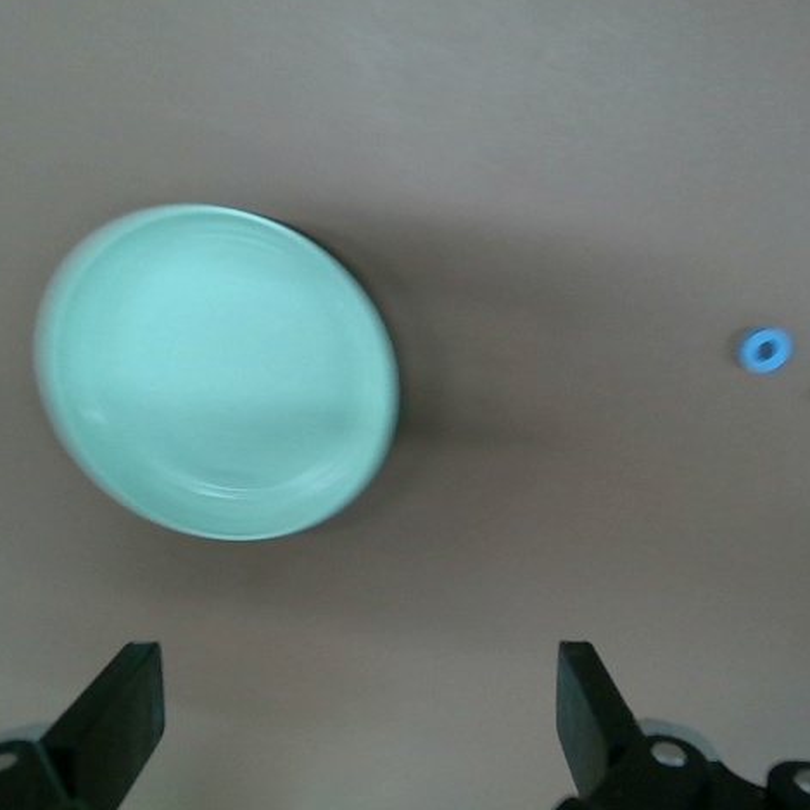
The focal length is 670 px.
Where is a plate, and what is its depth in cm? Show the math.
Position in the image: (216, 361)
Opposite edges: (37, 373), (396, 373)
Size in pixels = 396 - 37 = 359 px
Physical size ≈ 20.1 cm
Depth = focal length × physical size / size in pixels = 670 × 20.1 / 359 = 37.5 cm
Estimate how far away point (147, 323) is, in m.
0.383
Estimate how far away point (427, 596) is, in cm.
44.4
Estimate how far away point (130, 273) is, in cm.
37.0
